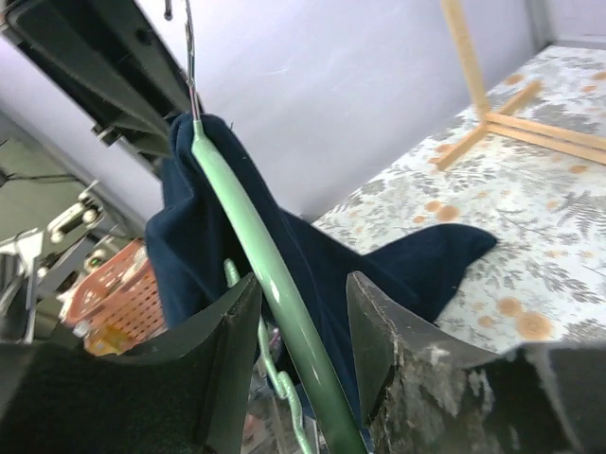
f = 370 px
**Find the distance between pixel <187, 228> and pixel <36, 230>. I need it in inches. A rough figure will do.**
My estimate is 20 in.

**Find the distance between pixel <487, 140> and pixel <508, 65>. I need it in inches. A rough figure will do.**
My estimate is 12 in.

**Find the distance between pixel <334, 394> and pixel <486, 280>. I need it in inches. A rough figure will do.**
My estimate is 20 in.

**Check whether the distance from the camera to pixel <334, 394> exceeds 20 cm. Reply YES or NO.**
NO

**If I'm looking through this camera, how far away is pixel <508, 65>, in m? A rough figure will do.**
The depth is 0.91 m.

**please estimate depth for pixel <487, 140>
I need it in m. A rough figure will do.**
About 0.76 m from the camera.

